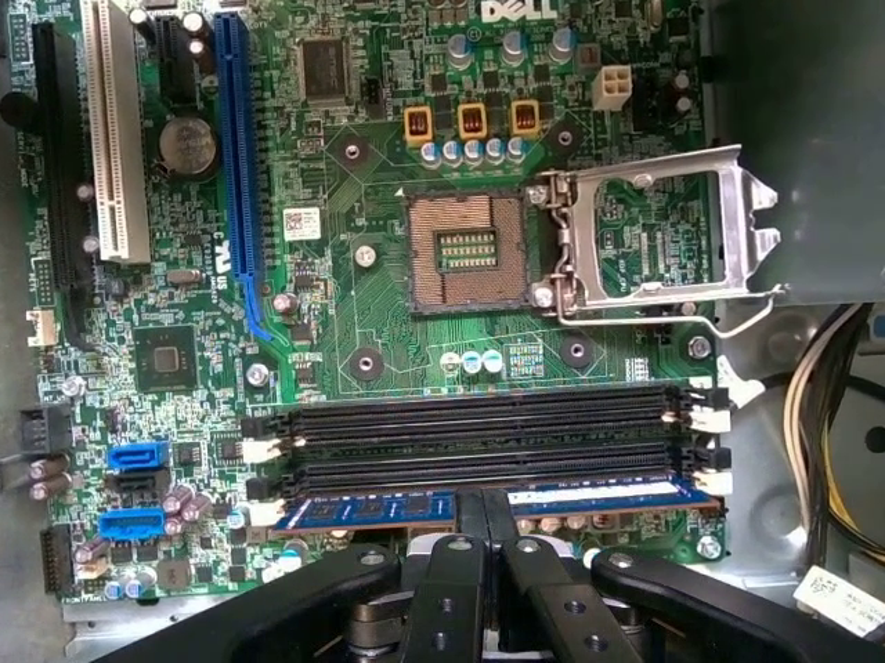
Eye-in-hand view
the ram z-depth - 0.177 m.
width of the empty processor socket in scene - 0.040 m.
the empty processor socket range from camera - 0.192 m.
